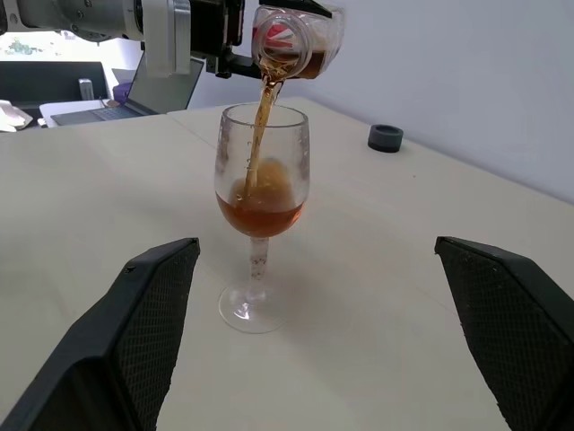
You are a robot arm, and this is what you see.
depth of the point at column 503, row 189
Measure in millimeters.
Roughly 561 millimeters.
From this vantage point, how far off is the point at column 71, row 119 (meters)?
Roughly 1.025 meters.
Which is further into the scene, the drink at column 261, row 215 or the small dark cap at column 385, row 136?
The small dark cap.
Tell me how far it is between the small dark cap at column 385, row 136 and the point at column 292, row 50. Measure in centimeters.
Roughly 45.5 centimeters.
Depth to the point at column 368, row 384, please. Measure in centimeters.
Roughly 25.9 centimeters.
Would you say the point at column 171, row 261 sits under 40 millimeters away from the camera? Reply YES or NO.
NO.
